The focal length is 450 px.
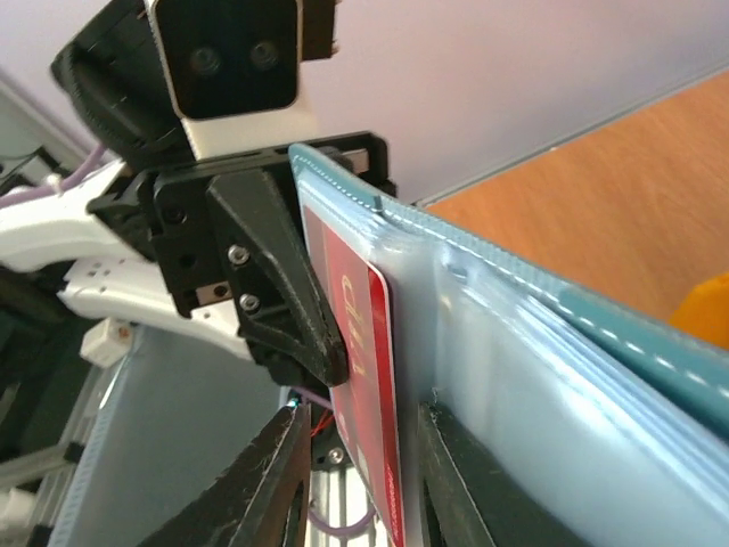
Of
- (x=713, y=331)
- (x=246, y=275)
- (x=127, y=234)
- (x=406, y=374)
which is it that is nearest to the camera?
(x=406, y=374)

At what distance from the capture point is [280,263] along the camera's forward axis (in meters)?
0.131

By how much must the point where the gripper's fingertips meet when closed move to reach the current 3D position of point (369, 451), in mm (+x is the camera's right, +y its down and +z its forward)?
(2, 14, 22)

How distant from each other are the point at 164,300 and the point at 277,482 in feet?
1.289

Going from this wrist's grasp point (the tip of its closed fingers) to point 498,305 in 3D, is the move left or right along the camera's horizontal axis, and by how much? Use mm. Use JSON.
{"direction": "right", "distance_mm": 21}

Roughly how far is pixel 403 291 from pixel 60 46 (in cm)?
64.2

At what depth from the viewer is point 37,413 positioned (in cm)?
254.6

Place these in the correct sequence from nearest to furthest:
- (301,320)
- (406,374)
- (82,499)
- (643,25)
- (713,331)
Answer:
(406,374) → (301,320) → (713,331) → (643,25) → (82,499)

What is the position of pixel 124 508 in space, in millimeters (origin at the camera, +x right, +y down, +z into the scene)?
(-302, 304, 565)

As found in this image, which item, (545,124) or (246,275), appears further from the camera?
(545,124)

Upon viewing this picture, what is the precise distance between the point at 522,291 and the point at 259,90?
0.117m

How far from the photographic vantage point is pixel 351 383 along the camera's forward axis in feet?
0.390

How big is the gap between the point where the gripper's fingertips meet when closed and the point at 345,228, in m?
0.043

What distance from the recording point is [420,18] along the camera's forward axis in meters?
0.529

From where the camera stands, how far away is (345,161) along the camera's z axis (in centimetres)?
16.5

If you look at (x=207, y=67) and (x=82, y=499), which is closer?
(x=207, y=67)

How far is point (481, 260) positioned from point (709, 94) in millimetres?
601

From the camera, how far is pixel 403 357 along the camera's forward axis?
0.300 feet

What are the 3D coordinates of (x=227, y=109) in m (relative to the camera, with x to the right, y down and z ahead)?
(-0.045, -0.054, 0.150)

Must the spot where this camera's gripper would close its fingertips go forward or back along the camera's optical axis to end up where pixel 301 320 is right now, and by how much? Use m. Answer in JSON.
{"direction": "forward", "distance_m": 0.029}

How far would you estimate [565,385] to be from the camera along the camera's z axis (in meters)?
0.062

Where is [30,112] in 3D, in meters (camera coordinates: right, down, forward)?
(-0.436, -0.208, 0.583)

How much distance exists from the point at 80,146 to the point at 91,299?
1.058 ft

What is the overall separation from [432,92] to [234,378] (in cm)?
46.8

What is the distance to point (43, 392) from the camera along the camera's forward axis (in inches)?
104.50

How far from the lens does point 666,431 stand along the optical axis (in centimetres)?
5.2

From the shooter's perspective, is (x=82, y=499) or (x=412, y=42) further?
(x=82, y=499)
